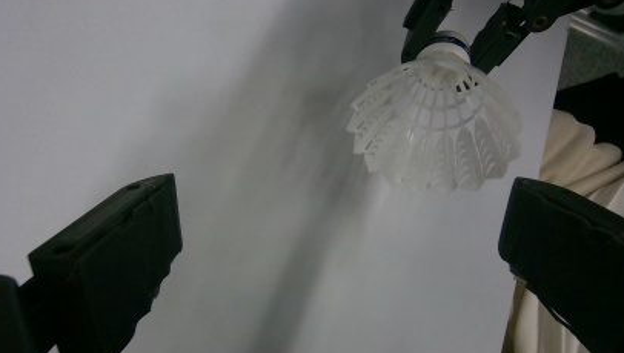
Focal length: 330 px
I'm trying to tell which is farther from the camera, pixel <111, 313> or pixel <6, 261>.

pixel <6, 261>

